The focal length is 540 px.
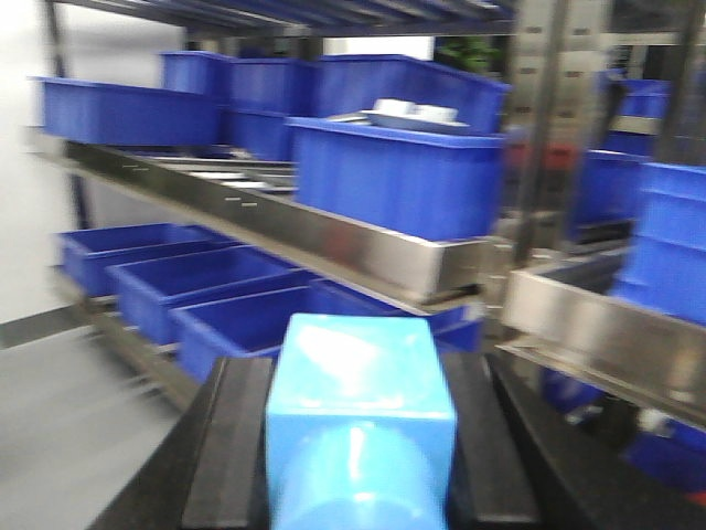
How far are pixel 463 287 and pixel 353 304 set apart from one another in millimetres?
881

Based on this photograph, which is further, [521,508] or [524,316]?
[524,316]

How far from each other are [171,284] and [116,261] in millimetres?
197

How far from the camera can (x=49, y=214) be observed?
2.139 metres

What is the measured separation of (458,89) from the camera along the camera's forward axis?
5.085 feet

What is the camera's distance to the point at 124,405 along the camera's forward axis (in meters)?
1.975

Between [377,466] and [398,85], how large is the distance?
141.8 cm

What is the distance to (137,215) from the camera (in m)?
2.376

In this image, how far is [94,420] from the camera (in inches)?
75.06

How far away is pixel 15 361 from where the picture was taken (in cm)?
223.2

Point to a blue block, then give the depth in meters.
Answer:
[360,381], 0.099 meters

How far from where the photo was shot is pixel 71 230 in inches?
85.58

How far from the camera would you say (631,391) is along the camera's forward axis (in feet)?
2.069

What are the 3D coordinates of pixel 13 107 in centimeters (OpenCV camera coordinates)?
(-117.4, -48.2, 190.2)

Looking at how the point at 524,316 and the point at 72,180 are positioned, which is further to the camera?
the point at 72,180

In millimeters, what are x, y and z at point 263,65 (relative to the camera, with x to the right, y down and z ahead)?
(-283, -570, 1722)

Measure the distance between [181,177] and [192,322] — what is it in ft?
1.428

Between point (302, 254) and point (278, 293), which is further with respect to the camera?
point (278, 293)
